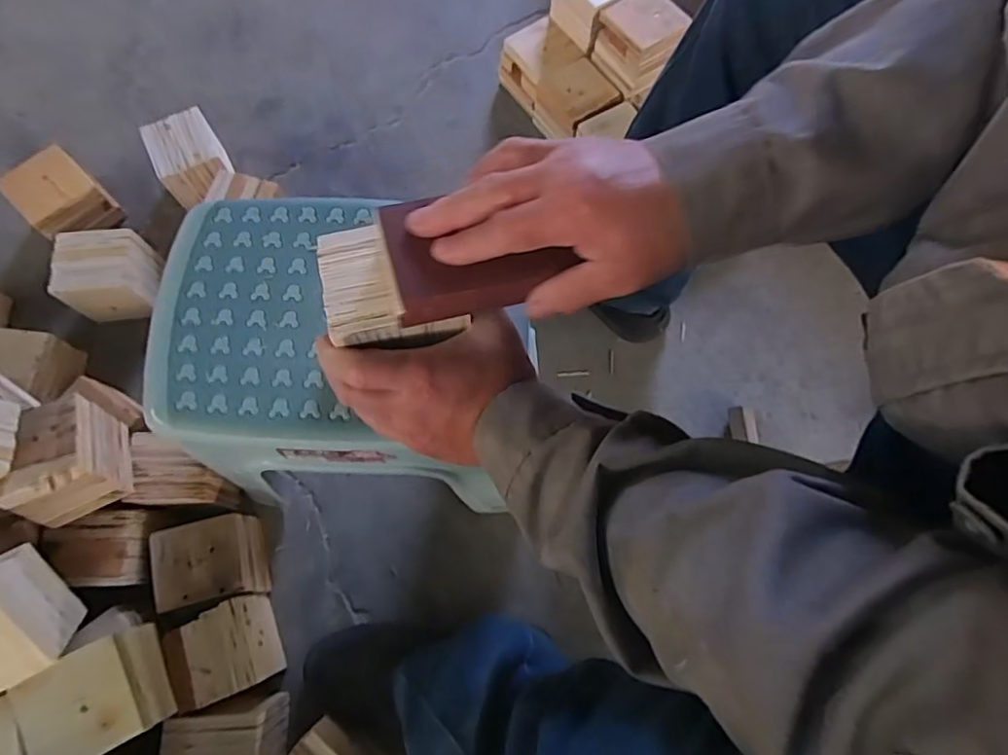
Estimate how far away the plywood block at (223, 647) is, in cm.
62.6
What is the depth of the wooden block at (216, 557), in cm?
66.4
